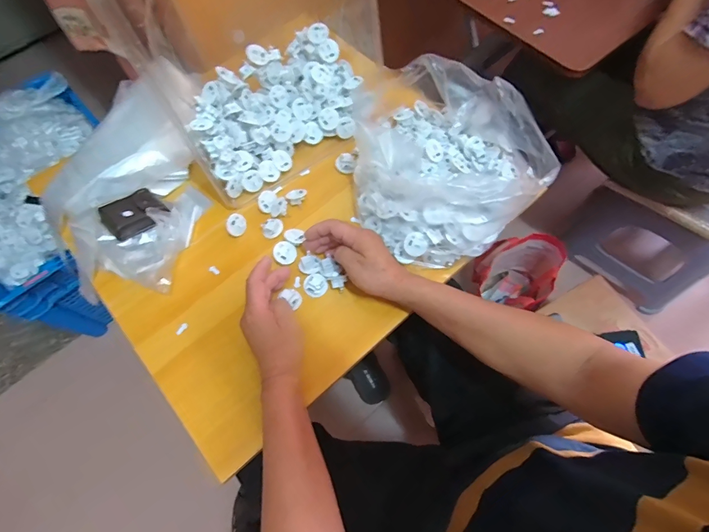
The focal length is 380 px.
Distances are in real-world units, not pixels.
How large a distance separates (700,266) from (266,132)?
0.917 meters

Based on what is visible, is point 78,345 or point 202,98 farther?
point 78,345

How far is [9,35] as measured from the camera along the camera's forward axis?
144.9 centimetres

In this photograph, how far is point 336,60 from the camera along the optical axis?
24.43 inches

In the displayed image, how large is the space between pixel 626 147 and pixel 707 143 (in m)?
0.115

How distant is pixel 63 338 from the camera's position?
105.7cm

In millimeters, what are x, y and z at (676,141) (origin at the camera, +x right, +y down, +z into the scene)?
(546, -210, 640)

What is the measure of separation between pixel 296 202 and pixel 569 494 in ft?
1.553

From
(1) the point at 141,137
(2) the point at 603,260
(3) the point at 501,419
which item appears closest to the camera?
(3) the point at 501,419

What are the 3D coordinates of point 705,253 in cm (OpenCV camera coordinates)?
(72.4, -2.6, 76.8)

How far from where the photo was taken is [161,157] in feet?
2.030

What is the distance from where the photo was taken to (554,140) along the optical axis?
1154 millimetres

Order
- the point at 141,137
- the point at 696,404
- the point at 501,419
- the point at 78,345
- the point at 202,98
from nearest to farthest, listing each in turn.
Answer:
the point at 696,404 < the point at 501,419 < the point at 202,98 < the point at 141,137 < the point at 78,345

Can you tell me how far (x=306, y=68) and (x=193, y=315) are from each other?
41.6cm

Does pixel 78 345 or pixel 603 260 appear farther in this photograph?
pixel 78 345

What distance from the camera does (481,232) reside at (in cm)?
51.0

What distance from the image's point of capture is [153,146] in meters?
0.638

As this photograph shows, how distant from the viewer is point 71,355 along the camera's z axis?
1.077m

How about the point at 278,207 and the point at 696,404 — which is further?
the point at 278,207

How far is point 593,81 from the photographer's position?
806mm

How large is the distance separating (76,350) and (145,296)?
30.68 inches

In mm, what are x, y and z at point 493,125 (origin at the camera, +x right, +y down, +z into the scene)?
(203, -204, 554)

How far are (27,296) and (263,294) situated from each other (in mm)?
680
